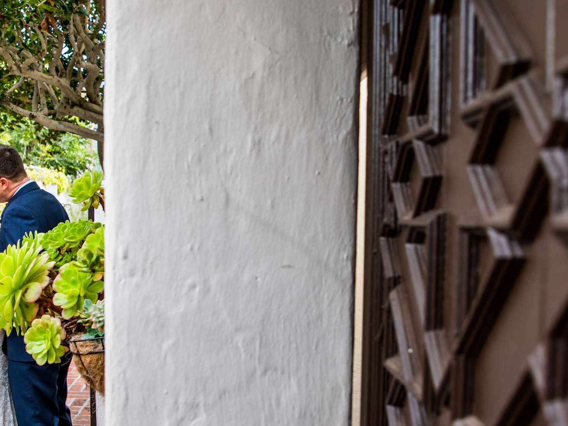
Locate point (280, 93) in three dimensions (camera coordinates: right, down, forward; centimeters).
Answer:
(-1, -32, 184)

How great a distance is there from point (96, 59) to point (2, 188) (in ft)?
5.54

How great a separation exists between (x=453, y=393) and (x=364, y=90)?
12.4ft

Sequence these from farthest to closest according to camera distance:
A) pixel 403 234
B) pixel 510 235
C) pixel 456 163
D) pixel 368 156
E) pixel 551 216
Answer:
pixel 368 156
pixel 403 234
pixel 456 163
pixel 510 235
pixel 551 216

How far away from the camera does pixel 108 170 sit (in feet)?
5.90

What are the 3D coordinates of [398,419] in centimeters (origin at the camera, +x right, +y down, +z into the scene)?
(24, 44, 143)

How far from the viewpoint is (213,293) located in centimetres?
180

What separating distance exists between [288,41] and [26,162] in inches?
666

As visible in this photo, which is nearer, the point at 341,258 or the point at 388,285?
the point at 388,285

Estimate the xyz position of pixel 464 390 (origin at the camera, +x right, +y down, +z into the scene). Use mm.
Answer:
(264, 261, 988)

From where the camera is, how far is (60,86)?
5332 mm

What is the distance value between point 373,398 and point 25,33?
4944mm

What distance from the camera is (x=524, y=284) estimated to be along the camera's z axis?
0.82m

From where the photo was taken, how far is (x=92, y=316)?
2.34m

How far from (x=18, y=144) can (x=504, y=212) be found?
17.0m

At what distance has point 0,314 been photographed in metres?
2.39

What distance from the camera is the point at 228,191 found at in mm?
1815

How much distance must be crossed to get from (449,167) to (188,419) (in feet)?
3.47

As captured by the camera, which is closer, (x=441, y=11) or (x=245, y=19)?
(x=441, y=11)

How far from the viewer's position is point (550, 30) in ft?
2.50

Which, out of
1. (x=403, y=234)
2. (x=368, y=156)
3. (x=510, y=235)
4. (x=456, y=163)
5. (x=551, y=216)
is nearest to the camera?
(x=551, y=216)

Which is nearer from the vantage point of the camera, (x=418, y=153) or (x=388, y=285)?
(x=418, y=153)

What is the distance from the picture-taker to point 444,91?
114 cm
